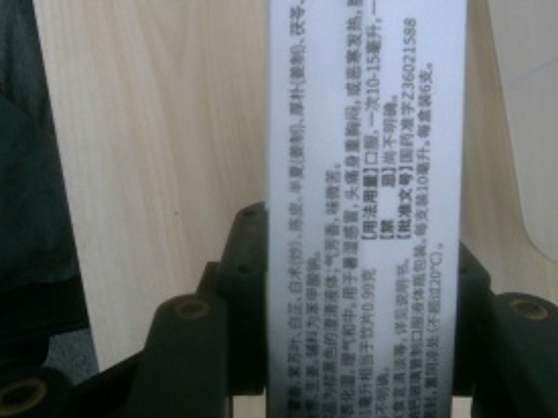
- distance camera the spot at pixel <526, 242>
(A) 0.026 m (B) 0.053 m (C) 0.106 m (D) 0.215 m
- D
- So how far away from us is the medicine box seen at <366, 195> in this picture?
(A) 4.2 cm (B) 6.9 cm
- B
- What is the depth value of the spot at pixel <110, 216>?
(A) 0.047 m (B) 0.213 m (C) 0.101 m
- B
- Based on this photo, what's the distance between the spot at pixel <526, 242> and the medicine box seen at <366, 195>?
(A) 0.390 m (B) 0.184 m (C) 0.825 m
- B
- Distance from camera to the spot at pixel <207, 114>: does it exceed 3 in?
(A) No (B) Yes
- B
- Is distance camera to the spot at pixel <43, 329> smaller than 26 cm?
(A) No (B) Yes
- A
